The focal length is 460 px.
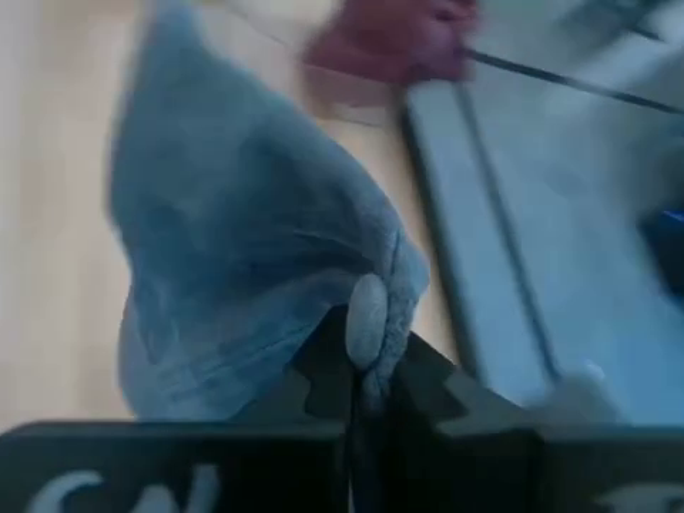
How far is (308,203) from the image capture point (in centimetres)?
12.3

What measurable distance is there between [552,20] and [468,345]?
308.0 centimetres

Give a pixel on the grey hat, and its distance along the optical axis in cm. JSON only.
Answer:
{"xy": [368, 317], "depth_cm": 8.9}

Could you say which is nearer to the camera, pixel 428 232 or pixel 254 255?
pixel 254 255

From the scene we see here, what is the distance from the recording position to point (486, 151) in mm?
2220

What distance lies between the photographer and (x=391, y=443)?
0.265 feet

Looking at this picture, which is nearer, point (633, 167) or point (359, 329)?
point (359, 329)

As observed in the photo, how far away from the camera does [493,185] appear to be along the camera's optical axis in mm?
2161

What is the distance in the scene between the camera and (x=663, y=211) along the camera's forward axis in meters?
2.55

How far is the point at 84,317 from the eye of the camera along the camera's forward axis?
0.36 metres

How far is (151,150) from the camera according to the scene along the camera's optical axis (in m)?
0.14

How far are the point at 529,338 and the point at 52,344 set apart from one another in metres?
1.90

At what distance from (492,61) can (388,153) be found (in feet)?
7.43

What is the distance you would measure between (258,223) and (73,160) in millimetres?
350

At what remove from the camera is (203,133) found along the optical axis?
0.13 metres

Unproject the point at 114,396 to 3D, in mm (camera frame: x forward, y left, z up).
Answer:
(347, 176, -109)

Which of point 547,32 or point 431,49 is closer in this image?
point 431,49

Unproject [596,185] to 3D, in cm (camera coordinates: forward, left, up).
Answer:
(255.5, -136.5, 38.0)
